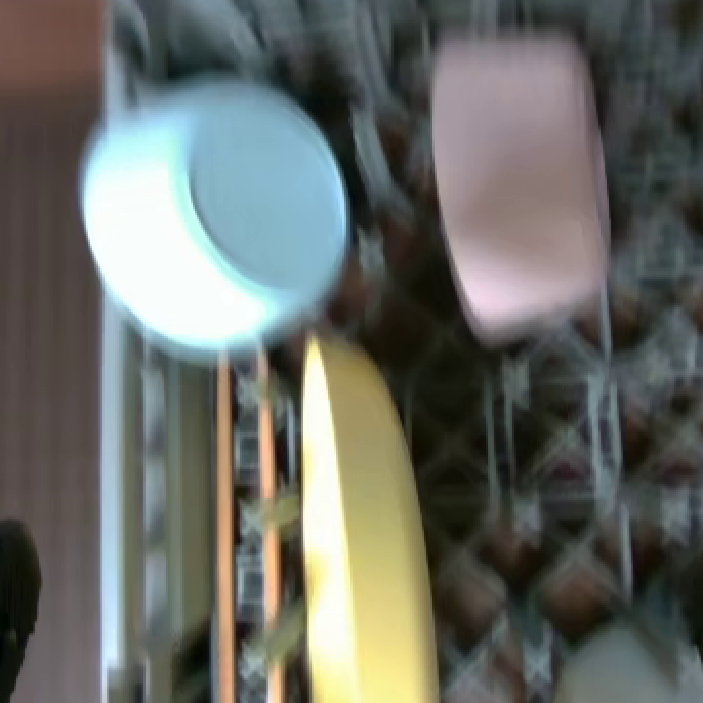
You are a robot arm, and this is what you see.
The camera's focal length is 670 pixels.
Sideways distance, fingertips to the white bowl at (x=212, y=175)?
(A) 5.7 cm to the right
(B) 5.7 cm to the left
(B)
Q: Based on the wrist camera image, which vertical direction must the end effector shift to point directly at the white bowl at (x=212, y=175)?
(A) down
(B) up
(B)
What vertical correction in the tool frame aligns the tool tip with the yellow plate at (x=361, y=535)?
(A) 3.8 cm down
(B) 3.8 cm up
(A)
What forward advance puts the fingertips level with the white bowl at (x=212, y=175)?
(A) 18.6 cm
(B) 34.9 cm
(A)
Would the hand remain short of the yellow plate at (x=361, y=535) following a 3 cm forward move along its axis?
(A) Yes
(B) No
(A)
